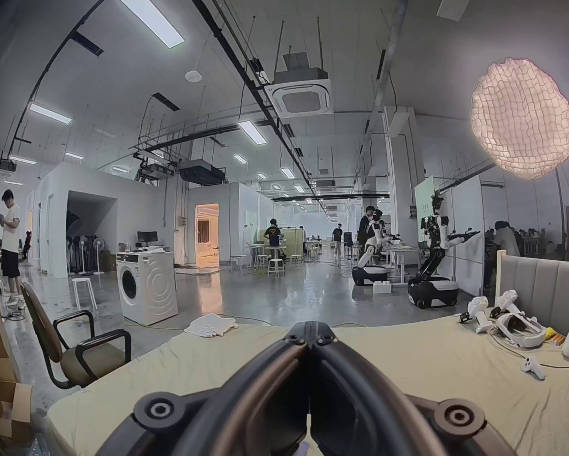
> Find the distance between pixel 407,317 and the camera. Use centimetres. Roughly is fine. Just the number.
216
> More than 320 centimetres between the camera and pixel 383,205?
yes
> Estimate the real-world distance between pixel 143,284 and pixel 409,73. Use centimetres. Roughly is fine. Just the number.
683
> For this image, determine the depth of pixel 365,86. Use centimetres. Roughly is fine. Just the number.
490
